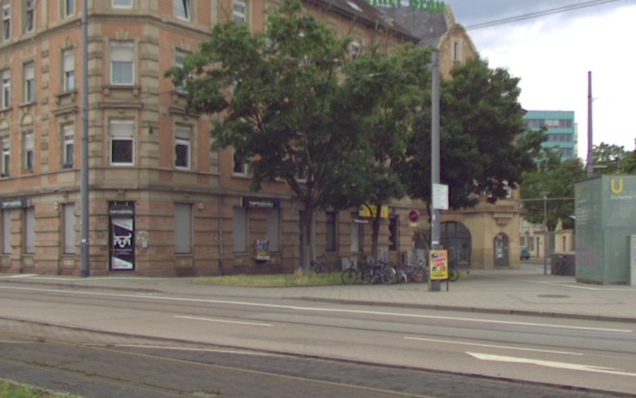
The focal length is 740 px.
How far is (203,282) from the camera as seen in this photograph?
97.9 ft

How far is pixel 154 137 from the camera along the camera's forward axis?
111 feet

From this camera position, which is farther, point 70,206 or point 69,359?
point 70,206

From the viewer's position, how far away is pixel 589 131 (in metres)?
49.6

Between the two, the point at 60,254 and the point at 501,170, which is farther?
the point at 501,170

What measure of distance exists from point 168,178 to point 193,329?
21211mm

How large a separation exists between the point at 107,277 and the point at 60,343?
21928 millimetres

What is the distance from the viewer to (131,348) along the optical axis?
10.8m

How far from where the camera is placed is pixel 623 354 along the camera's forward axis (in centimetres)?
1083

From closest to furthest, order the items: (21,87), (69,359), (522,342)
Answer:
(69,359) → (522,342) → (21,87)

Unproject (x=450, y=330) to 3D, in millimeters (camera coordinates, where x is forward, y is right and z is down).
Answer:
(13802, 2480, 2386)

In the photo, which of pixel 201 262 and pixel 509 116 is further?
pixel 509 116

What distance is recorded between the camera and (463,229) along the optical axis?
66860mm

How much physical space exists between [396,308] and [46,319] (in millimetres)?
8925

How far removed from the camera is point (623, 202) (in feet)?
92.9

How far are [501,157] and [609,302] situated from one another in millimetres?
22348

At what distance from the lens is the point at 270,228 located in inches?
1585

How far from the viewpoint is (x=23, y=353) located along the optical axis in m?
10.1

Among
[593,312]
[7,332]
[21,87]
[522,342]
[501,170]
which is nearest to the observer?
[522,342]

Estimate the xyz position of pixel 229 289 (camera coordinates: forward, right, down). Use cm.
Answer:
(2682, -328, 324)

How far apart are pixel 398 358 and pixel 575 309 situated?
9.30 meters

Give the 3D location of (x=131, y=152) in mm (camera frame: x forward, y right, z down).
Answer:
(33501, -8538, -2042)

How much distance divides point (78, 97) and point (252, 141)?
388 inches
